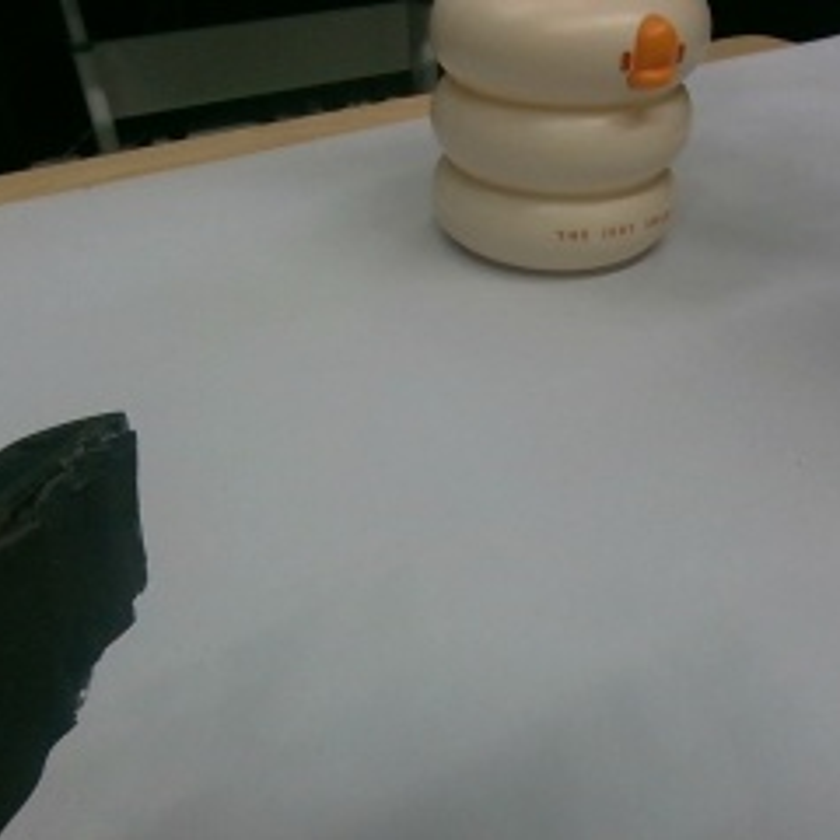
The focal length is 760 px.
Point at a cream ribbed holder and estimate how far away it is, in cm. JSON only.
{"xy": [558, 96], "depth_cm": 25.9}
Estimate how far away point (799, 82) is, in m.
0.499
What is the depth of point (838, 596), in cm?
18.5
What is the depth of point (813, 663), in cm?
17.1
